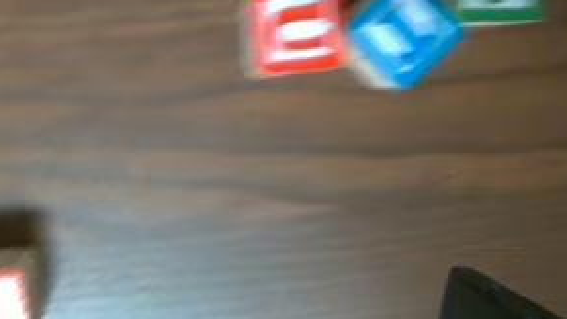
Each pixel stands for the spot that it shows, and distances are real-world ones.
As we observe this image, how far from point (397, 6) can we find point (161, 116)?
0.316 ft

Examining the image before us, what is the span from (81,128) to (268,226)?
0.09 metres

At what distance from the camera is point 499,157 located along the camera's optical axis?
278 millimetres

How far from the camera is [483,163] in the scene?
0.28 metres

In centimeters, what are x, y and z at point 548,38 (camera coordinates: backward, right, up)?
(-27.4, 10.2, 4.9)

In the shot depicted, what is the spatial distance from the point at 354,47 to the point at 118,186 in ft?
0.35

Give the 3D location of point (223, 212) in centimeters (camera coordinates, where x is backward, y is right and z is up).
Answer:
(-26.1, -2.5, -2.1)

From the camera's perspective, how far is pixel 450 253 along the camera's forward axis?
0.28 m

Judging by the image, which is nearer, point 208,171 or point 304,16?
point 304,16

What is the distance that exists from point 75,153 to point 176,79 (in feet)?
0.17

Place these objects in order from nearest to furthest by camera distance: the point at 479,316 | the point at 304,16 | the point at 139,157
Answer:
1. the point at 479,316
2. the point at 304,16
3. the point at 139,157

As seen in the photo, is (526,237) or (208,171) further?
(526,237)

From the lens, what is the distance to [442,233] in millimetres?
279

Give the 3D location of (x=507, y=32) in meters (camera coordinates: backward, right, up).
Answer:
(-0.271, 0.086, 0.051)

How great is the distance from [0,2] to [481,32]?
0.19 metres

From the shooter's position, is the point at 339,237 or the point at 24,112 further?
the point at 339,237

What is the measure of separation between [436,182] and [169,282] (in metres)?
0.12

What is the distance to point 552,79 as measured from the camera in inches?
10.92

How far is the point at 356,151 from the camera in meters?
0.27

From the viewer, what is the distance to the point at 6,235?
0.24 meters

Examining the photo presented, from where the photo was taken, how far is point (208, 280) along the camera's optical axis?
26.4 centimetres

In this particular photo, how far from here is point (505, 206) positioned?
282 millimetres

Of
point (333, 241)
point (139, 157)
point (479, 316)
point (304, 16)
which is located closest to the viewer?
point (479, 316)
